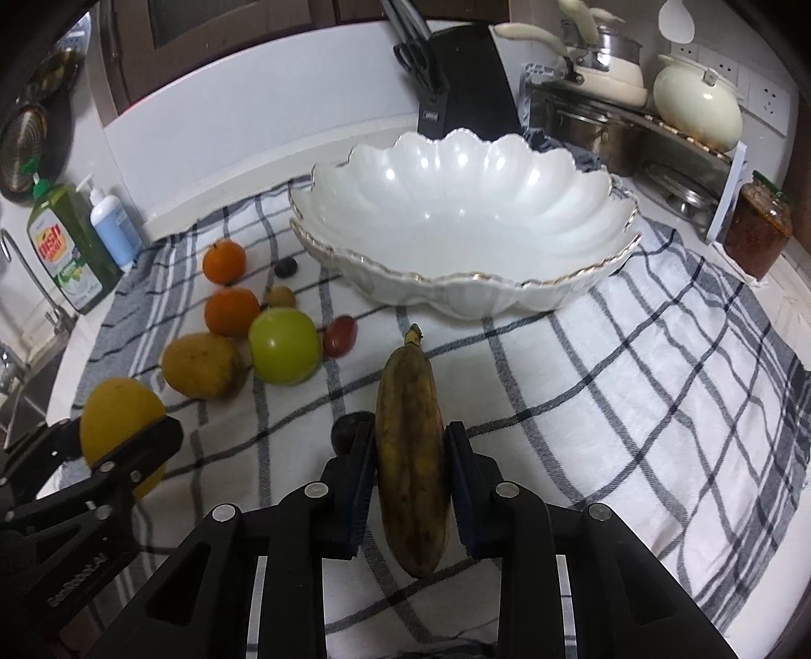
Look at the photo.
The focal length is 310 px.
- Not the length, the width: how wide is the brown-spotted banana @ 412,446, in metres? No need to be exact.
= 0.02
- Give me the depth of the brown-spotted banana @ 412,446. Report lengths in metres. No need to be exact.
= 0.10
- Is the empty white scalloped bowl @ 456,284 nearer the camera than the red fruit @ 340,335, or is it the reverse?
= empty white scalloped bowl
